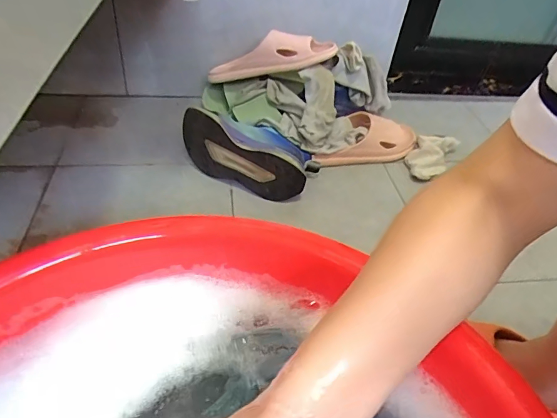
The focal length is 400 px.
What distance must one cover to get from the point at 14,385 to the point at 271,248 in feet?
0.770

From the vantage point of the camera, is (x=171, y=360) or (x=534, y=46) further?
(x=534, y=46)

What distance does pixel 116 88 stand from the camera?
0.910 meters

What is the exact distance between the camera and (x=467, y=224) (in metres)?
0.256

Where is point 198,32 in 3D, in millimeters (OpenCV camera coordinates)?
(-156, -346, 791)

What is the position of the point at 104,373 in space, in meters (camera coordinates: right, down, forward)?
(-0.142, 0.134, 0.329)

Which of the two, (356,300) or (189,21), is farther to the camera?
(189,21)

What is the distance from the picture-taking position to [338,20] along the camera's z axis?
2.757 ft

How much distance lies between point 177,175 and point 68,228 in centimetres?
19.1

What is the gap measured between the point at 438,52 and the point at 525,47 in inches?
10.19

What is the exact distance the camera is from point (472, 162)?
10.76 inches

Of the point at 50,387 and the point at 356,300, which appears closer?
the point at 356,300

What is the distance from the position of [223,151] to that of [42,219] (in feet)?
0.959

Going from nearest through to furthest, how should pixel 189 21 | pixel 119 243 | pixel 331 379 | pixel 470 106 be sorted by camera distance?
pixel 331 379, pixel 119 243, pixel 189 21, pixel 470 106

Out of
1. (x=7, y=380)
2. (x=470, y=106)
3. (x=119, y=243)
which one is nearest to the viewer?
(x=7, y=380)

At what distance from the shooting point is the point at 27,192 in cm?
66.3

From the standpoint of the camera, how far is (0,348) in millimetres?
334

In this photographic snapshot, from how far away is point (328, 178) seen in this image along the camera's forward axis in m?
0.737

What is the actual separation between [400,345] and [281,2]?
77.0cm

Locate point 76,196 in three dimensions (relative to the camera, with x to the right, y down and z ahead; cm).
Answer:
(-32.2, -2.0, 64.2)

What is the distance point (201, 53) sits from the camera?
878 mm

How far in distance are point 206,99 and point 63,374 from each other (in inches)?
24.62

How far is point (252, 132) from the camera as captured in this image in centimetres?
69.2
